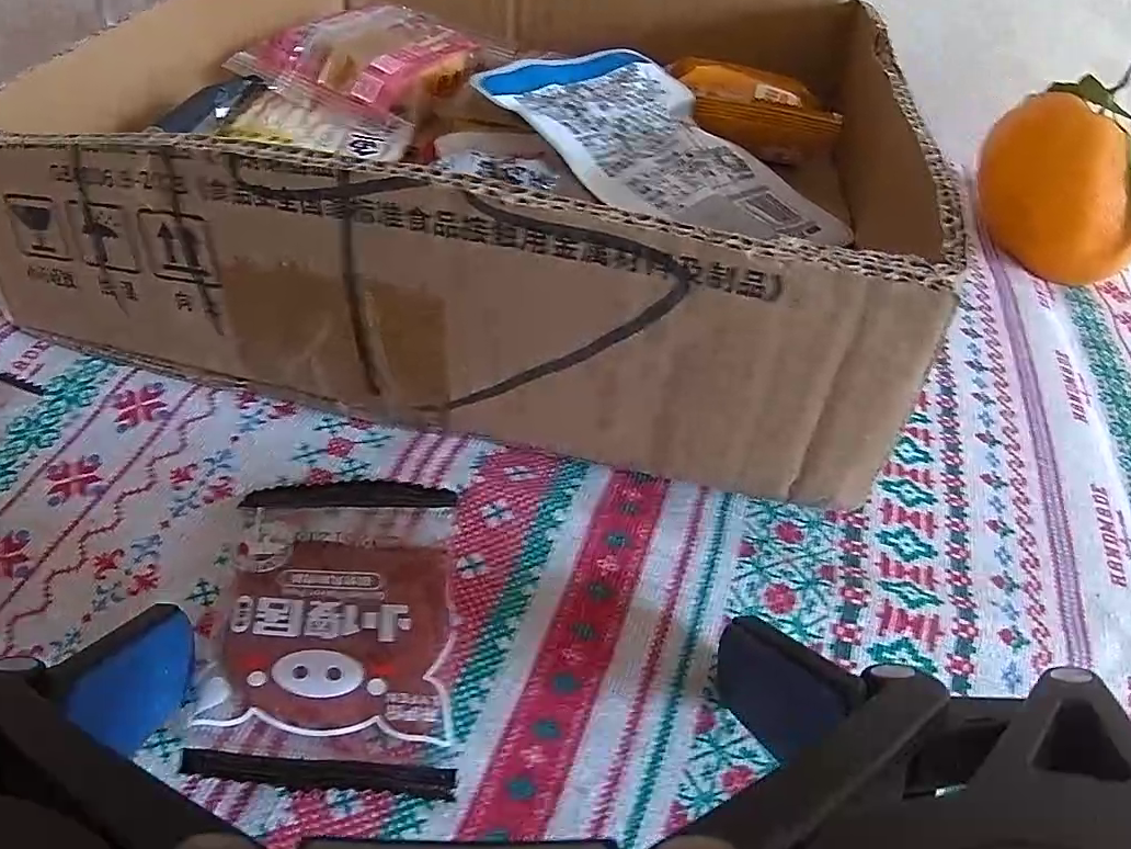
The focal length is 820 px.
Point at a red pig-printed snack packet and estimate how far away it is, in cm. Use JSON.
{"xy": [323, 674], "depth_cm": 14.3}
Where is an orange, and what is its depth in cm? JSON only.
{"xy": [1061, 169], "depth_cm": 24.7}
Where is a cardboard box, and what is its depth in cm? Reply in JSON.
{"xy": [397, 292], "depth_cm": 16.4}
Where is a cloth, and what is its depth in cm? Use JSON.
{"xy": [1048, 510], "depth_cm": 18.2}
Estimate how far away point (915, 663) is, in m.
0.149
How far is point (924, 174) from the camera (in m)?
0.164
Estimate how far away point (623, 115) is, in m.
0.242
